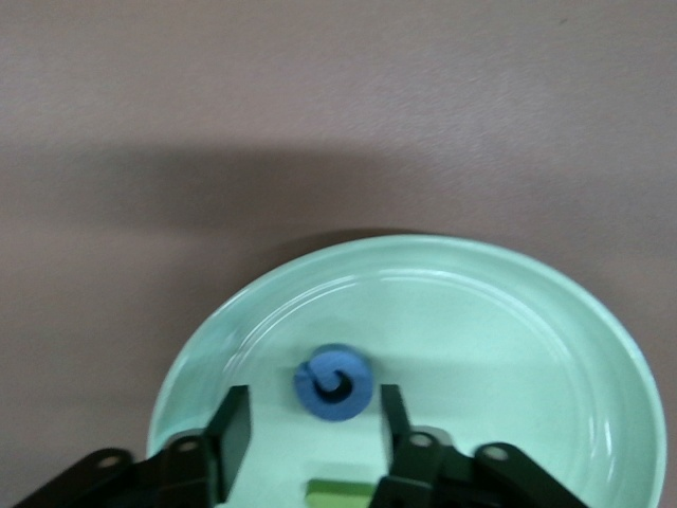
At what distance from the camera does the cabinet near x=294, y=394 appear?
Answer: I can't answer that: there isn't a cabinet in the photo.
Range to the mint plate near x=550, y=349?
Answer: 16.0 centimetres.
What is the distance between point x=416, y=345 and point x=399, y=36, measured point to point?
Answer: Close to 11.5 centimetres.
